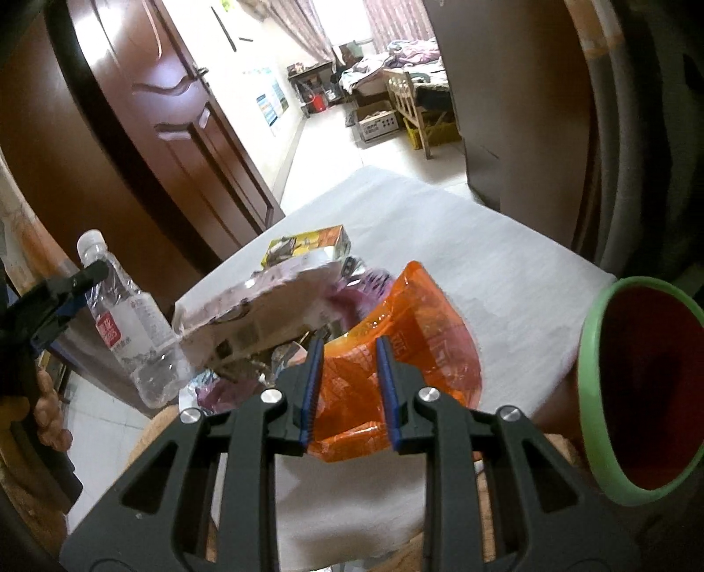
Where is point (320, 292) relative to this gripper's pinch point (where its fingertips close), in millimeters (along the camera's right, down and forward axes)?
(-22, -26, 66)

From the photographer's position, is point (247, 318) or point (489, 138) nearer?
point (247, 318)

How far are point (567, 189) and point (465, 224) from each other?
0.588 feet

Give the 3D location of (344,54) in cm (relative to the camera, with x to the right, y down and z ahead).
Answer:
(-8.2, -339.2, 306.9)

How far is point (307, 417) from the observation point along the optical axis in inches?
2.89

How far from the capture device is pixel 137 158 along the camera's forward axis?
0.422m

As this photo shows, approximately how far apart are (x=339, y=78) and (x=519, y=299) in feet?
13.958

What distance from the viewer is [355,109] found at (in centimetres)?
180.2

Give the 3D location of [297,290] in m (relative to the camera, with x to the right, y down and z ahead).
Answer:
(-0.038, 0.009, 0.190)

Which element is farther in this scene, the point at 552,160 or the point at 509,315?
the point at 552,160

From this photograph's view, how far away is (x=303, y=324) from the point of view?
199mm

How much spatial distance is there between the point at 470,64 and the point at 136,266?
3.324ft

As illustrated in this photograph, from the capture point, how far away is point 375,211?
44.6 cm

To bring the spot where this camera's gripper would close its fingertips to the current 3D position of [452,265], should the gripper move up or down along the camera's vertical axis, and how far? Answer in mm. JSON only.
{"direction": "up", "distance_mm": 52}

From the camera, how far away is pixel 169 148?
545 millimetres

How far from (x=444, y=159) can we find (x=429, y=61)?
120.7 cm

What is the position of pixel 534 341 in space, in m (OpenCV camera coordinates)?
(0.180, 0.063, 0.214)

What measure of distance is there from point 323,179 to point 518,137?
148.8 cm

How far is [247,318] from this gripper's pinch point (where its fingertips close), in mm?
96

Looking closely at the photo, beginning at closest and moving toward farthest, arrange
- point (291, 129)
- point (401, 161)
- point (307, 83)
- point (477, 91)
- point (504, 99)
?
point (504, 99)
point (477, 91)
point (401, 161)
point (291, 129)
point (307, 83)

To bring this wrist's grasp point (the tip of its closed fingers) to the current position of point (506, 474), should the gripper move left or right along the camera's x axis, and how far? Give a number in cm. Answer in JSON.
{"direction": "right", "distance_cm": 4.0}

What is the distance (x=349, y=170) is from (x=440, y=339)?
1.715 metres

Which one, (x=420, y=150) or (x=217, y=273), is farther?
(x=420, y=150)

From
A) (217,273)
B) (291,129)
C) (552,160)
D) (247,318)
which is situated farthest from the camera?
(291,129)

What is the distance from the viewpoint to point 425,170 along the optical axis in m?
1.348

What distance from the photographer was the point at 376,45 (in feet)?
9.780

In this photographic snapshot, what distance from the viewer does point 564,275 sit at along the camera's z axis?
24.0 cm
